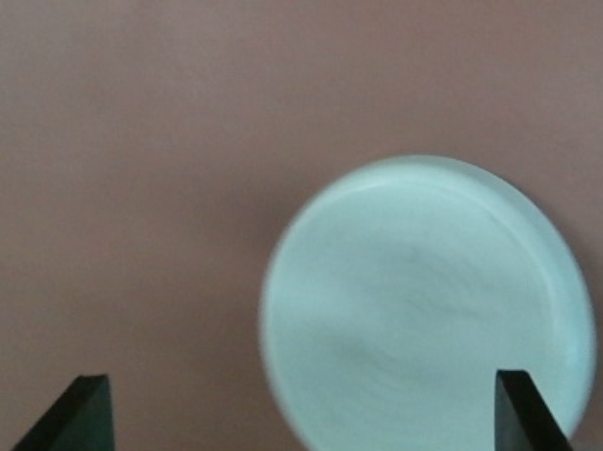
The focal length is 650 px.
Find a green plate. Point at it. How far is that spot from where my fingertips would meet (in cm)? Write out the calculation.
Where the fingertips would meet: pixel (307, 384), depth ≈ 16.4 cm
Green plate: pixel (426, 328), depth ≈ 34.2 cm
Ahead = object depth - fingertip depth = 34.2 - 16.4 = 17.8 cm
Right of the fingertips ≈ 5.2 cm
Down from the fingertips ≈ 3.8 cm
Straight-line distance = sqrt(ahead^2 + right^2 + down^2) = sqrt(17.8^2 + 5.2^2 + 3.8^2) = 18.9 cm
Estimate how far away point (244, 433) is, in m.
0.387
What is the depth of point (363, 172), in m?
0.359
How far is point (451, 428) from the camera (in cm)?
33.7
